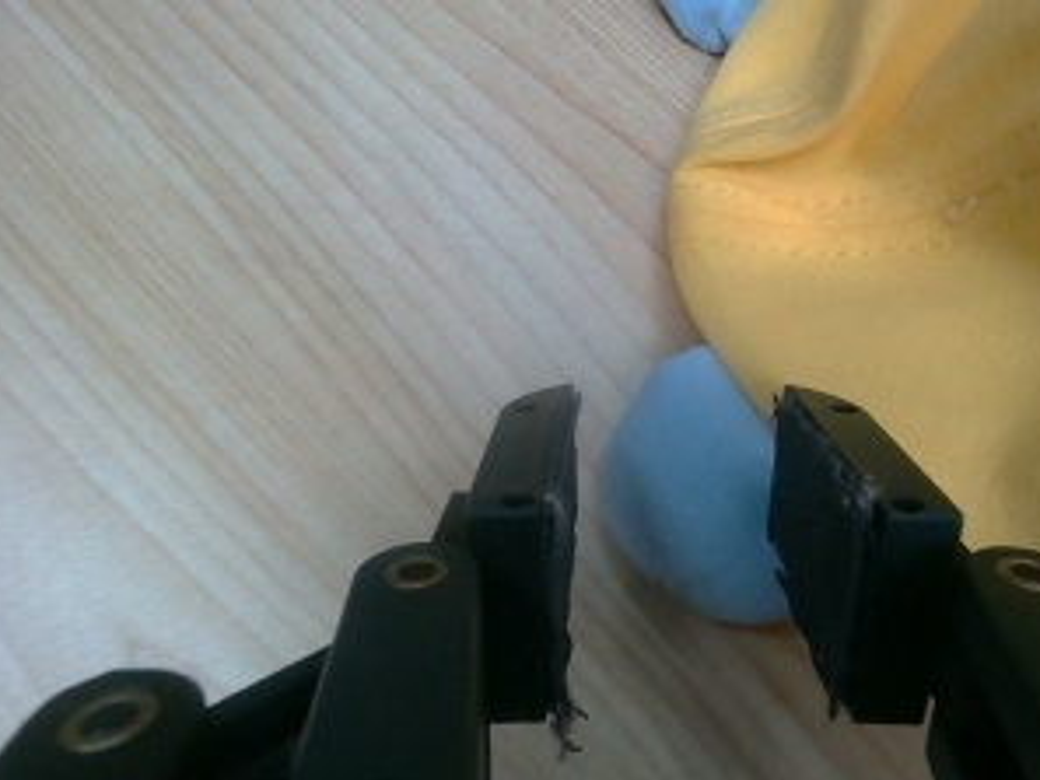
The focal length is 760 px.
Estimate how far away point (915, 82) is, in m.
0.142
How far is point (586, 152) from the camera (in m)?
0.157
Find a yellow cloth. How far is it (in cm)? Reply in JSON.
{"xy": [1006, 194], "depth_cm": 14.0}
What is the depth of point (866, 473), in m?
0.077
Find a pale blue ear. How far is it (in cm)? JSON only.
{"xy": [691, 442], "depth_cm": 11.9}
